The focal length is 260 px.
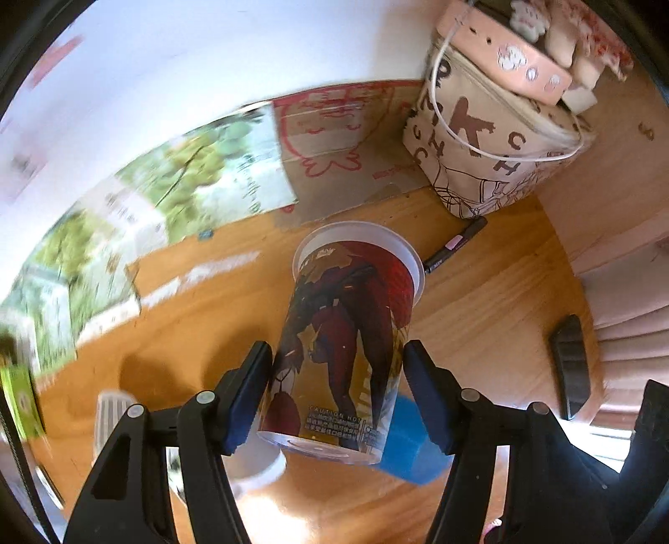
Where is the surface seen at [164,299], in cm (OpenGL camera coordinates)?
(-18.4, -2.1, -23.3)

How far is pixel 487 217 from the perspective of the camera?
27.8cm

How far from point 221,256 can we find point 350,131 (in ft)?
0.661

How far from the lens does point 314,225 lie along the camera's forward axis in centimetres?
26.0

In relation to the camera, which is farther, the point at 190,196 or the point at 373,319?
the point at 190,196

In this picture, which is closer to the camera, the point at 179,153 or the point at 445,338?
the point at 179,153

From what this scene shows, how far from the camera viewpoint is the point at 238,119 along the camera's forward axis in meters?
0.183

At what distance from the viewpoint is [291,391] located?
0.089 meters

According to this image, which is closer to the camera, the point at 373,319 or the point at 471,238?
the point at 373,319

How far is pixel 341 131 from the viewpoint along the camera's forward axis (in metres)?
0.259

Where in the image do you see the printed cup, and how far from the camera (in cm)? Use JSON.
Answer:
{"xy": [351, 335], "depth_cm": 10.7}

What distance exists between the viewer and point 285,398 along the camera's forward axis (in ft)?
0.289

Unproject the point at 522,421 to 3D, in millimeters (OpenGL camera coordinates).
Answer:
(64, -48, -60)

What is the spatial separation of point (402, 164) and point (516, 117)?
0.167m

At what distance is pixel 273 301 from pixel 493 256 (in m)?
0.255

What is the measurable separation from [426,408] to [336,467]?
185 mm

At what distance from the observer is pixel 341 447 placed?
7.5 centimetres

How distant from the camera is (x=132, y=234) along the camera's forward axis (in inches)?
9.51
